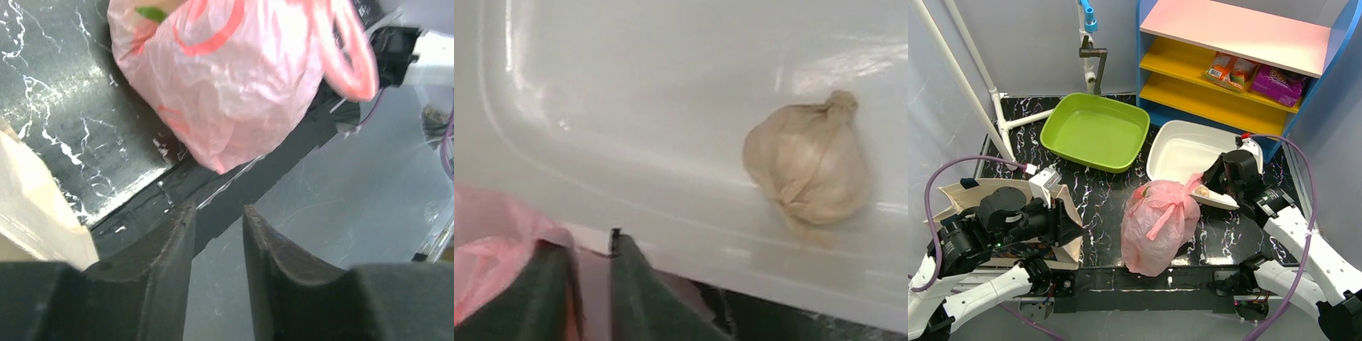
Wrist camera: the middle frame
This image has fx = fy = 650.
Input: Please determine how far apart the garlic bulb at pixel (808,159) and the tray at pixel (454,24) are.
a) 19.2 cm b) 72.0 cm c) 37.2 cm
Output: a)
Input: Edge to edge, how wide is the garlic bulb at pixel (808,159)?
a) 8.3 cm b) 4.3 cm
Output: b)
